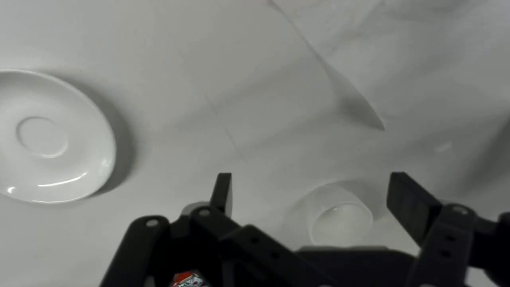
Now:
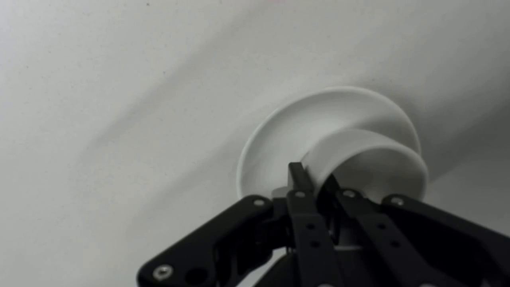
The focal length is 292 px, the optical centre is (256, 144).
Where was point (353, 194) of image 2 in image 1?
on the gripper
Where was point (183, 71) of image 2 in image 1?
out of view
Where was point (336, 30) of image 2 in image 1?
[33, 22]
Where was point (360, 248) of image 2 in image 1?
on the gripper
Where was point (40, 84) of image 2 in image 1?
out of view
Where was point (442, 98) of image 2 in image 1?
[144, 94]
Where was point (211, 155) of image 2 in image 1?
out of view
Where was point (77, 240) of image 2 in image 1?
out of view
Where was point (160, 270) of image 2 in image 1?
on the gripper
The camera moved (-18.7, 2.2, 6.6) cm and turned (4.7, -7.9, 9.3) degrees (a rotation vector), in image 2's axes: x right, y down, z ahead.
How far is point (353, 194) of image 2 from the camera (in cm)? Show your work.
Same point in image 1: it moves with the camera, so can't triangulate
Depth by eye ≈ 12.8 cm
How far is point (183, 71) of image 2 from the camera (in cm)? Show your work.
Same point in image 1: out of view, so can't triangulate
Depth by eye ≈ 17.3 cm
